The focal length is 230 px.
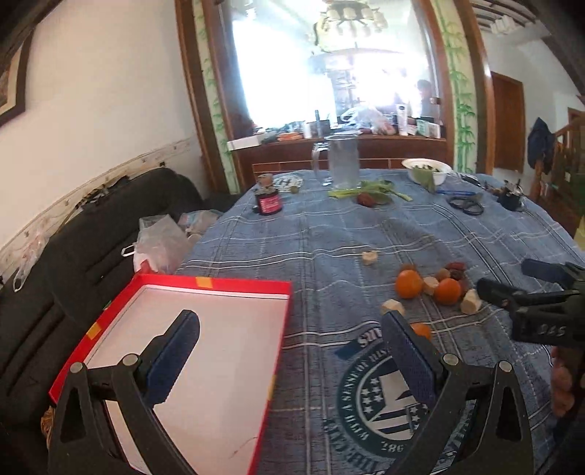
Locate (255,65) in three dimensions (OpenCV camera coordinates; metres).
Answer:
(-0.225, -1.171, 1.093)

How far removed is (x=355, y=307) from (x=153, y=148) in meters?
1.552

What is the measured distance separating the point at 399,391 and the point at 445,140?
43.12 inches

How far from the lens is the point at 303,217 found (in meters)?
0.460

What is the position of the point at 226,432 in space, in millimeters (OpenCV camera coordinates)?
(-54, 158, 138)

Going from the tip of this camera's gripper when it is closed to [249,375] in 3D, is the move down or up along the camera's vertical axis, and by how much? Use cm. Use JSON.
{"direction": "down", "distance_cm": 8.9}

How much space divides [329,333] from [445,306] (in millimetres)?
147

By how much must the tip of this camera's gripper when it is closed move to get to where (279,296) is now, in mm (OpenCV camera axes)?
(-13, 26, 145)

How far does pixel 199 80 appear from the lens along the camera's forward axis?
3.676 feet

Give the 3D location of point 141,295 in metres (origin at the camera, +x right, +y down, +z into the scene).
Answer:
(-0.242, 0.078, 0.303)

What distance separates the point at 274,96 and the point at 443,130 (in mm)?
1005

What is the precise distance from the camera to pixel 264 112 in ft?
4.156

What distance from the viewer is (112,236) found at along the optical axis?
80.9cm

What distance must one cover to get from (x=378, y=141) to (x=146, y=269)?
1.098 m

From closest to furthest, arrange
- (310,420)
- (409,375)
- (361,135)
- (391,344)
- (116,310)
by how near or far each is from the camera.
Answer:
(409,375) → (391,344) → (310,420) → (116,310) → (361,135)

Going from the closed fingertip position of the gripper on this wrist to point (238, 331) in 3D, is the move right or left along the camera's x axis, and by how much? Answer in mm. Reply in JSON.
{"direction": "left", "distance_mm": 59}

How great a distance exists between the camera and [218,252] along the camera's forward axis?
1.294 ft

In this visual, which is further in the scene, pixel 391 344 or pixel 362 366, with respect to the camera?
pixel 362 366

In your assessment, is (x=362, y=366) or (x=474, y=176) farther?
(x=474, y=176)

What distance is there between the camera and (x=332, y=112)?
1.090 m

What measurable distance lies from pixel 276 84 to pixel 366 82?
550 millimetres

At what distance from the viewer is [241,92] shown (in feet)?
3.964

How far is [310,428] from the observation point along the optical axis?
140 millimetres

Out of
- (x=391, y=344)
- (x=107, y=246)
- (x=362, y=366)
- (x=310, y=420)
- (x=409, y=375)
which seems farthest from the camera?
(x=107, y=246)

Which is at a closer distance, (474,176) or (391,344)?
(391,344)

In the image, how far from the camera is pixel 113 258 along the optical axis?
2.564 ft

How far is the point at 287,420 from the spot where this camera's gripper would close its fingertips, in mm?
114
